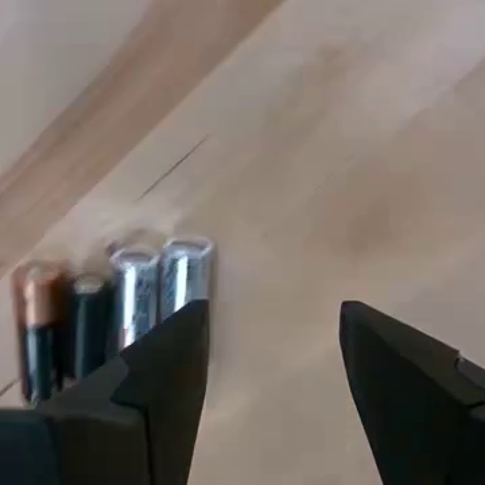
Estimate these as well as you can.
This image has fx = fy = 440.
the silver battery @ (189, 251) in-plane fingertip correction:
2.6 cm left, then 1.0 cm up
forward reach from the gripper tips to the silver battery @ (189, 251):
2.4 cm
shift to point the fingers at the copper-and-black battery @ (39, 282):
6.9 cm left, then 0.2 cm up
